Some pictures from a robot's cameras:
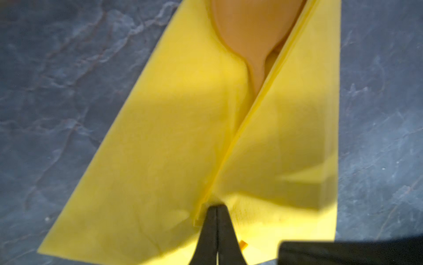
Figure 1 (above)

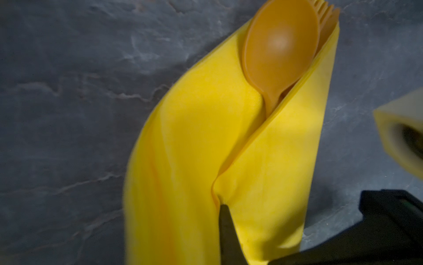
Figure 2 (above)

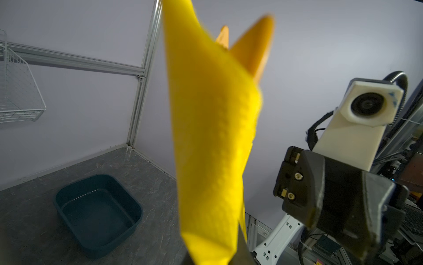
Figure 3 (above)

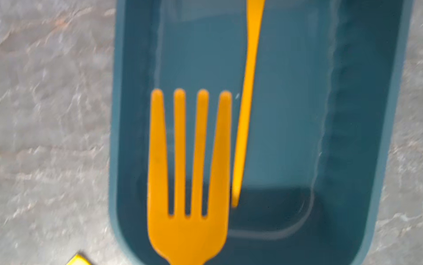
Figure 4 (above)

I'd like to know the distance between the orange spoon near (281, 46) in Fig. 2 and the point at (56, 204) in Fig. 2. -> approximately 13.2 centimeters
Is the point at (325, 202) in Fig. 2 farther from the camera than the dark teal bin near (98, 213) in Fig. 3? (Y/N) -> N
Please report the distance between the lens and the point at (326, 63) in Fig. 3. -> approximately 52.9 centimeters
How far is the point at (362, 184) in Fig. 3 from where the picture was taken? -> approximately 12.5 centimeters
